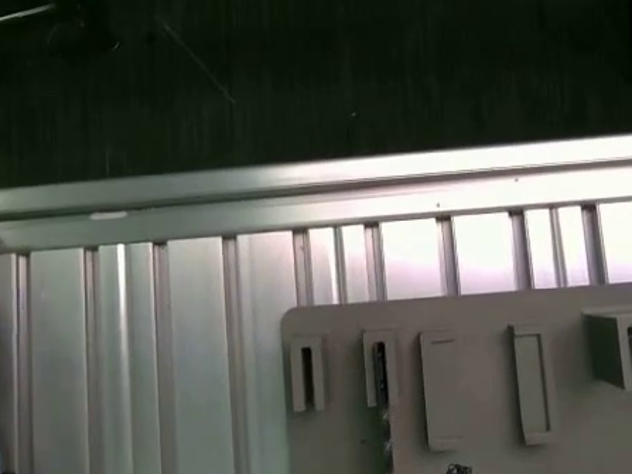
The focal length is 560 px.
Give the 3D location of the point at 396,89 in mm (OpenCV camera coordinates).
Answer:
(158, -288, 1080)

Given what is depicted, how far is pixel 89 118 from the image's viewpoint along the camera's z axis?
115.6 cm

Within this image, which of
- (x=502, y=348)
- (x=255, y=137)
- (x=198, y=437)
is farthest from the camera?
(x=255, y=137)

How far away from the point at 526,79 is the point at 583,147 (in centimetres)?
84.7

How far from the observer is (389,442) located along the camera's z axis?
28.4 cm

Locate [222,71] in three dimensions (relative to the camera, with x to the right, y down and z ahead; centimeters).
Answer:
(-18.4, -33.0, 112.7)

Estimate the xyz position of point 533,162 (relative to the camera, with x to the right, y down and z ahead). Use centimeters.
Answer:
(11.8, -4.0, 29.2)

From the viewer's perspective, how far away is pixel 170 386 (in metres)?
0.307

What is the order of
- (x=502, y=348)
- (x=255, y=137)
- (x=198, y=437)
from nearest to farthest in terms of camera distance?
(x=502, y=348), (x=198, y=437), (x=255, y=137)

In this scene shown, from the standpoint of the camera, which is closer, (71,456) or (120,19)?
(71,456)

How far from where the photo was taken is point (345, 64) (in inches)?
43.23

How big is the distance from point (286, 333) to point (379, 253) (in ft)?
0.213

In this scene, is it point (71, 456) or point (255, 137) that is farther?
point (255, 137)

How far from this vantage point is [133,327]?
31.1cm

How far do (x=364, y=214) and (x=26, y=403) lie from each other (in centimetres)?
20.8

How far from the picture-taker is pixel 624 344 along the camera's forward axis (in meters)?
0.245

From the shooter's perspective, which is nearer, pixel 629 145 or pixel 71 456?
pixel 629 145

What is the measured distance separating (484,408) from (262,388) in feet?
0.384

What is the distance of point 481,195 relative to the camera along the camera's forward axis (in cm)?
29.6

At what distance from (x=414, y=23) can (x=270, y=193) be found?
90.8 cm

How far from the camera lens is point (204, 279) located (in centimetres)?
30.8

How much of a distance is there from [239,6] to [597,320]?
1.044 metres

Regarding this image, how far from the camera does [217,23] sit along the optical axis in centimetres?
113.7
